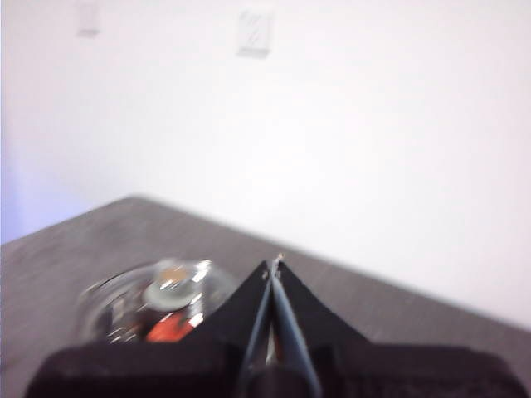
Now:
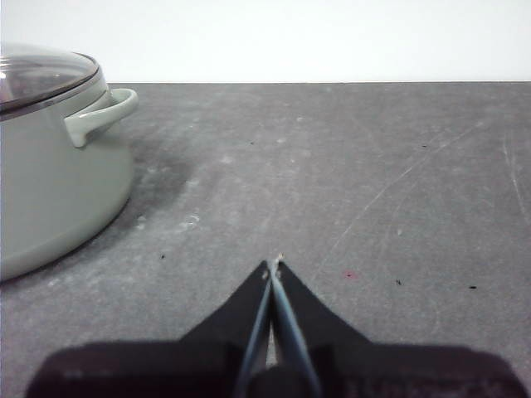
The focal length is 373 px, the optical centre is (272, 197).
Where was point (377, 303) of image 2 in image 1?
out of view
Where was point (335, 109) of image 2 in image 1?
[415, 324]
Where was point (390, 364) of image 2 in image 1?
on the gripper
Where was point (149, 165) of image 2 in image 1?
hidden
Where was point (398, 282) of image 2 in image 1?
out of view
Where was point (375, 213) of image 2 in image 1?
out of view
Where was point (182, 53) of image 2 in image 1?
[305, 223]
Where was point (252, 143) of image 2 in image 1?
hidden
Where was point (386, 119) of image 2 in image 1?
hidden
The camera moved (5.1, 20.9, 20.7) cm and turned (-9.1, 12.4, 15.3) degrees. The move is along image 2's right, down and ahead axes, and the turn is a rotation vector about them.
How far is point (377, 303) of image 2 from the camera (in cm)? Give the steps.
Same point in image 1: out of view, so can't triangulate
Depth by eye ≈ 27.1 cm
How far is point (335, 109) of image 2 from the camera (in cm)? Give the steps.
Same point in image 1: (415, 324)
Lens distortion: small
Corrected for the turn = (415, 324) rotated by (9.1, -12.4, -15.3) degrees = (344, 228)
Shift in y = 228 − 109 = 119 px
Pixels from centre = 228 − 197 = 31 px
Depth = (focal length × move down − pixels from centre × move ahead) / shift = (373 × 20.9 − 31 × 20.7) / 119 = (7795.7 − 641.7) / 119 = 7154 / 119 = 60.1 cm
